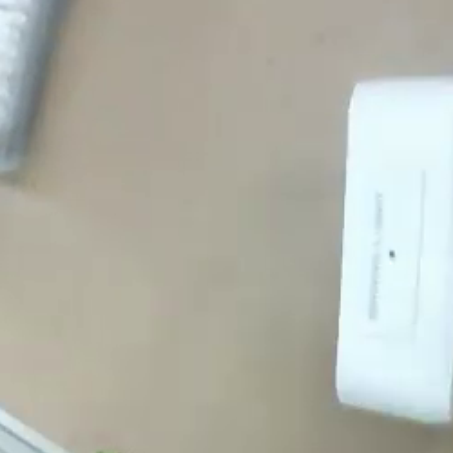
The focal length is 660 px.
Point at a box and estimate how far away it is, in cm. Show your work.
Location: (412, 249)
Opposite edges: (405, 418), (422, 78)
Size in the image = √((422 - 405)² + (418 - 78)²) = 340 px
Real size ≈ 13.2 cm
Distance from the camera = focal length × real size / size in the image = 660 × 13.2 / 340 = 25.6 cm
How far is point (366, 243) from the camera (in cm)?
24.6
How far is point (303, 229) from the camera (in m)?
0.33
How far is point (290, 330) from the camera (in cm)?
34.0
